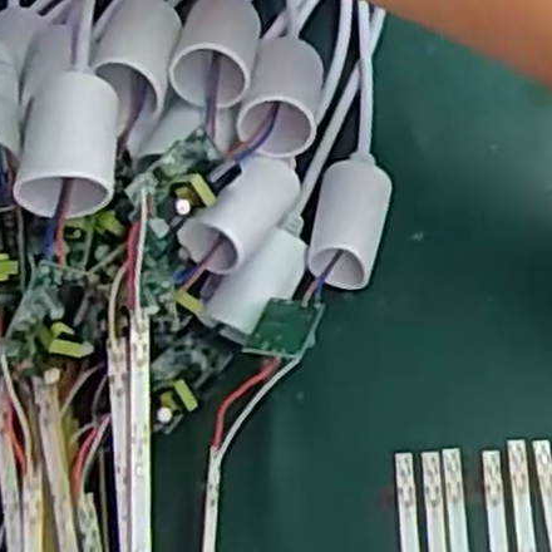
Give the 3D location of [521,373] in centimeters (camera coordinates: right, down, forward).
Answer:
(9.3, 3.7, 36.9)

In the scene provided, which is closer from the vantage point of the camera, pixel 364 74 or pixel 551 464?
pixel 551 464

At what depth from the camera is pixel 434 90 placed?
422 millimetres

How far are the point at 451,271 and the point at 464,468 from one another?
7.9 centimetres

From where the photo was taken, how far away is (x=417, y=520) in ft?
1.157

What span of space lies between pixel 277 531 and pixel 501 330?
112 mm

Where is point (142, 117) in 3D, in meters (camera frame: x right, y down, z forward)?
(-0.048, -0.058, 0.358)

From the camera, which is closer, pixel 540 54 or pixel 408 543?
pixel 540 54

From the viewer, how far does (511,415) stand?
0.363 meters

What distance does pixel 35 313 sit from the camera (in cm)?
31.9

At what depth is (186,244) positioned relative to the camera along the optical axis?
35.9cm

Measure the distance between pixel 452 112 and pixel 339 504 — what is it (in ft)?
0.565

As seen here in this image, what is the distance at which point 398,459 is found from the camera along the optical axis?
36.1cm

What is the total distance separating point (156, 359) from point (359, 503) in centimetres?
9.0

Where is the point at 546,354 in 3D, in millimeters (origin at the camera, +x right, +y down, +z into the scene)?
(103, 30, 372)

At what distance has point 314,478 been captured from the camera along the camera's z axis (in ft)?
1.189

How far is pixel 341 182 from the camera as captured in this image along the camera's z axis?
37.9 centimetres

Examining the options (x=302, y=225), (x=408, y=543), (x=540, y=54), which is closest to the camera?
(x=540, y=54)

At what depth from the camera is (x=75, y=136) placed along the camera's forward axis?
1.044 ft

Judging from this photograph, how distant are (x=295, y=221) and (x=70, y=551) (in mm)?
144

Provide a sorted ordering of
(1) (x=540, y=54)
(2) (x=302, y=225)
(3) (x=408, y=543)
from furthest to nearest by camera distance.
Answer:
(2) (x=302, y=225)
(3) (x=408, y=543)
(1) (x=540, y=54)

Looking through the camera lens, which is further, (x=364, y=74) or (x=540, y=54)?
(x=364, y=74)

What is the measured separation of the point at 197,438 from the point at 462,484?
0.099m
